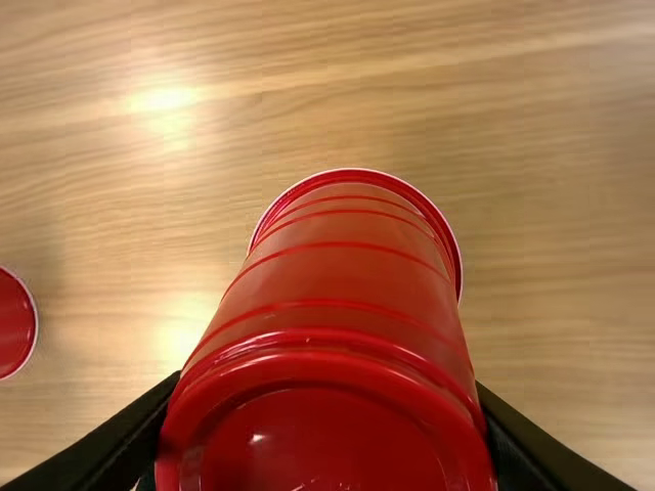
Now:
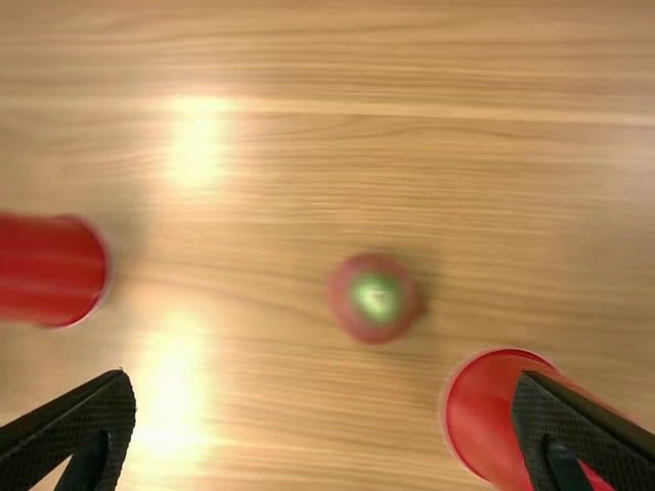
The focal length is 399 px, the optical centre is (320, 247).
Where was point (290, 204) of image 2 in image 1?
[202, 209]
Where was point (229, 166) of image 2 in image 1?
[131, 178]
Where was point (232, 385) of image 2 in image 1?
hidden
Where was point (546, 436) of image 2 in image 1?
on the gripper
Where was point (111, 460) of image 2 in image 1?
on the gripper
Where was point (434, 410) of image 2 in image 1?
hidden
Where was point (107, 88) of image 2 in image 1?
out of view
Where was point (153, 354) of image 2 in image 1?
[98, 389]
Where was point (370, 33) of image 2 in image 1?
out of view
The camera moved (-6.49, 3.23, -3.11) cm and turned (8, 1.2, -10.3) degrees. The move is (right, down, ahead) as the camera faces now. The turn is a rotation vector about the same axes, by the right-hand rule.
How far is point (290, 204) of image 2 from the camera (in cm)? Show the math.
In image 1: (202, 209)
Lens distortion: small
Corrected for the turn = (202, 209) rotated by (-8, -1.2, 10.3) degrees = (197, 243)
Disparity in x = 197 − 290 = -93 px
Pixels from centre = 197 − 320 = -123 px
Depth = (focal length × move right − pixels from centre × move ahead) ÷ disparity = (399 × (-6.49) − (-123) × (-3.11)) ÷ (-93) = (-2589.51 − 382.53) ÷ (-93) = -2972.04 ÷ (-93) = 32.0 cm
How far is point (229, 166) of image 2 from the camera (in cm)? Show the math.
In image 1: (131, 178)
Lens distortion: small
Corrected for the turn = (131, 178) rotated by (-8, -1.2, 10.3) degrees = (135, 201)
Disparity in x = 135 − 229 = -94 px
Pixels from centre = 135 − 320 = -185 px
Depth = (focal length × move right − pixels from centre × move ahead) ÷ disparity = (399 × (-6.49) − (-185) × (-3.11)) ÷ (-94) = (-2589.51 − 575.35) ÷ (-94) = -3164.86 ÷ (-94) = 33.7 cm
